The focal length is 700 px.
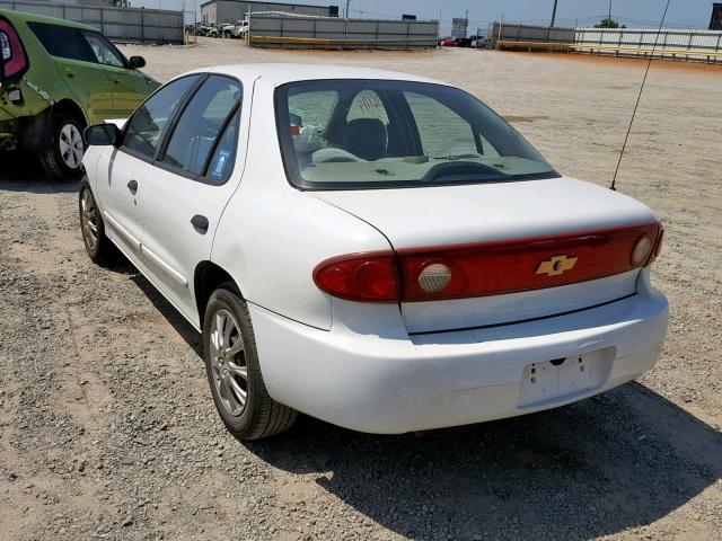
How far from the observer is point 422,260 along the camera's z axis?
95.0 inches

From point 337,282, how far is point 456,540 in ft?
3.46

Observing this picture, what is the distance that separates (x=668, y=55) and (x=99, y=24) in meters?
33.8

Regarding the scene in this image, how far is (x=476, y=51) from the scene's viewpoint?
46.1 metres

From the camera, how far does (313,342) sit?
2469 millimetres

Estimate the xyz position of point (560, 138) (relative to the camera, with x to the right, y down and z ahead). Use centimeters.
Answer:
(373, -249, 1313)

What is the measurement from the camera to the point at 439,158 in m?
3.24

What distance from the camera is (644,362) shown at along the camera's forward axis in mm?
2902

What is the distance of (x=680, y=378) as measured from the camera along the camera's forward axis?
3.90m

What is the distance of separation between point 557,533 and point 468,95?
7.57ft

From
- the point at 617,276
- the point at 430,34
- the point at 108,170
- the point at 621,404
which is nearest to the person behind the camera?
the point at 617,276

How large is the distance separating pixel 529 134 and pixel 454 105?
10.3m

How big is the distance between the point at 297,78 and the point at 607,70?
32492 millimetres

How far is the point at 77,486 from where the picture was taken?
9.09 ft

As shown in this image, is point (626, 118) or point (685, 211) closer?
point (685, 211)

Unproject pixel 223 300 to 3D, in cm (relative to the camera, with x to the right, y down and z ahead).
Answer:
(-58, 13, 297)

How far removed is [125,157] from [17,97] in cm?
419

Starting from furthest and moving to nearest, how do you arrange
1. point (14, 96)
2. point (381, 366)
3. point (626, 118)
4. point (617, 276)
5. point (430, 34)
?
point (430, 34) > point (626, 118) > point (14, 96) > point (617, 276) > point (381, 366)

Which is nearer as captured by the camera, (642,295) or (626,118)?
(642,295)

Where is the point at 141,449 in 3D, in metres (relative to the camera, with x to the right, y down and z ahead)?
(-0.95, 0.77, 3.03)

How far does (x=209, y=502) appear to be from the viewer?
272 cm

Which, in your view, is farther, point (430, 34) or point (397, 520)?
point (430, 34)

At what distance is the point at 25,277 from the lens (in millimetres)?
5008
